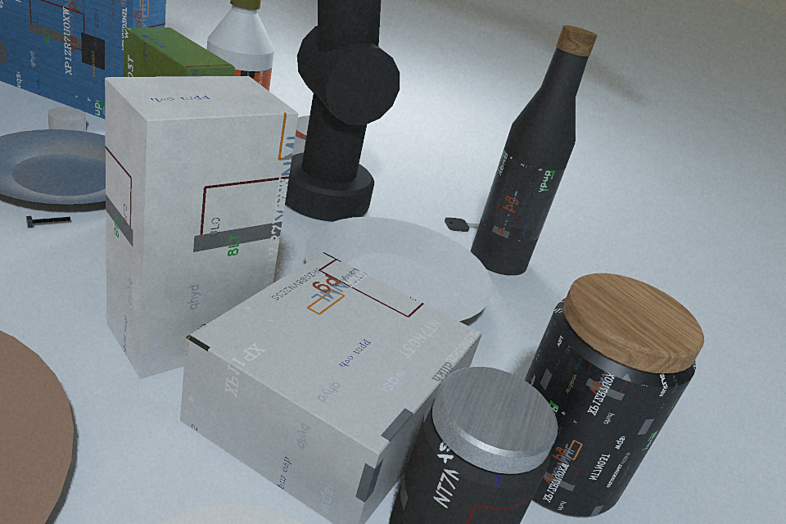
distance from camera to the point at (684,14) = 305.9 centimeters
spatial distance the key located at (458,224) to the box located at (322,383) = 38.2 centimeters
distance from camera to the box located at (322,383) = 36.7 centimeters
the jar located at (477,452) depth = 30.3 centimeters
camera range to the key located at (458,224) = 71.7 centimeters
